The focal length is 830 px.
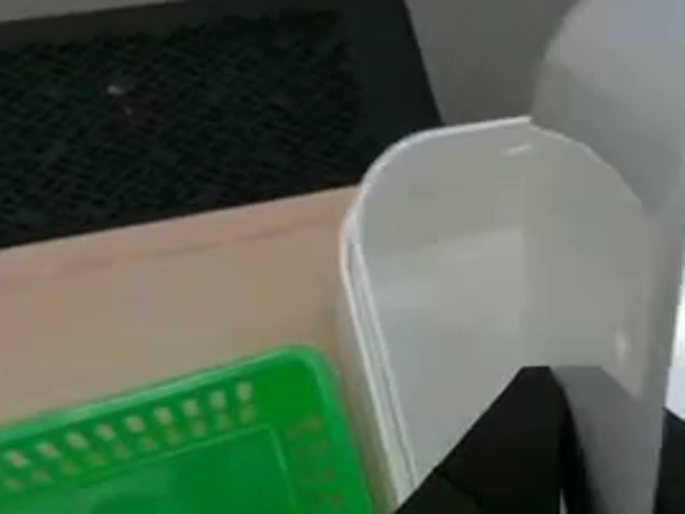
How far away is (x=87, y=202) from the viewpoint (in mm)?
684

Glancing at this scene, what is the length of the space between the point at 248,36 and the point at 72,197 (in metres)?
0.204

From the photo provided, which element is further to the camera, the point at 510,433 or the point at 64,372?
the point at 64,372

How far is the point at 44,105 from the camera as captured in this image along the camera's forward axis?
706 mm

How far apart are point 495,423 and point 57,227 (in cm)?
63.4

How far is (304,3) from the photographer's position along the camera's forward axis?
0.768 meters

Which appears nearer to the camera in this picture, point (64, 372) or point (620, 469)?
point (620, 469)

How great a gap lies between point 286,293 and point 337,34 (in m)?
0.530

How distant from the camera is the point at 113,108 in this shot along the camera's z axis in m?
0.712

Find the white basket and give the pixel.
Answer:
(480,281)

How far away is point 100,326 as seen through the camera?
0.268 meters

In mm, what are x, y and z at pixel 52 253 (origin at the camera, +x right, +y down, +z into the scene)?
(-131, -1, 407)

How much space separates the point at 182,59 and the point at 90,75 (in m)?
0.073

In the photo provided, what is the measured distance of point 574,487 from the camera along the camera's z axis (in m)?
0.089

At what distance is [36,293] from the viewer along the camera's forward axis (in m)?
0.267

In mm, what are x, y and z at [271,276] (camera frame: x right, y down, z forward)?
(-22, 6, 278)

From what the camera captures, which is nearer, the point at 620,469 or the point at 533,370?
the point at 620,469

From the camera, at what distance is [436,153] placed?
224mm
